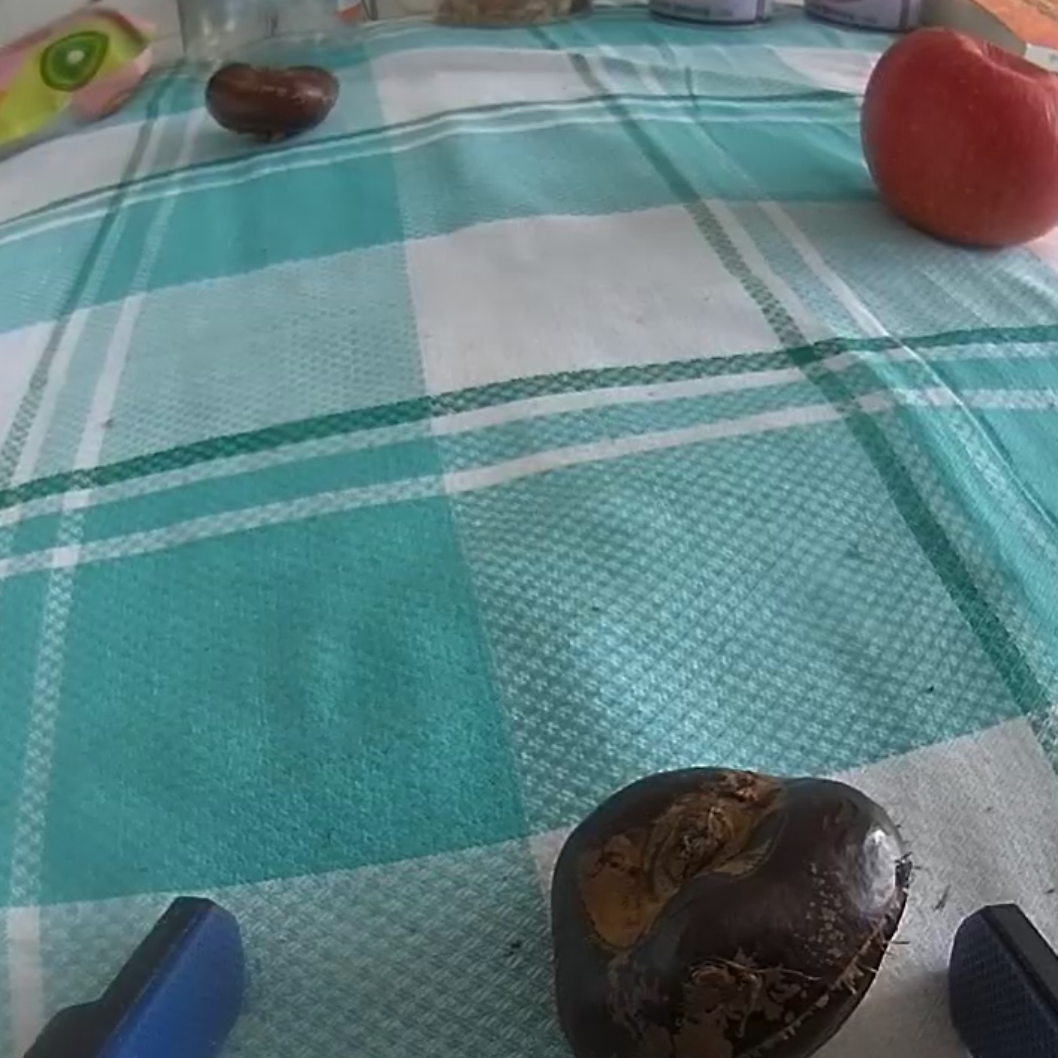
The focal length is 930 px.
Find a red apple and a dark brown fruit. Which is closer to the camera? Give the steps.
Red apple: at (970, 138), depth: about 19.7 cm
Dark brown fruit: at (725, 936), depth: about 8.7 cm
Depths: 8.7 < 19.7
Closer: dark brown fruit
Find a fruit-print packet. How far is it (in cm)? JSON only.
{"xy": [23, 84], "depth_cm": 29.5}
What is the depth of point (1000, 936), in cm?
9.6
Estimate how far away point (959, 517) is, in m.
0.16
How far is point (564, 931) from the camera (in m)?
0.10
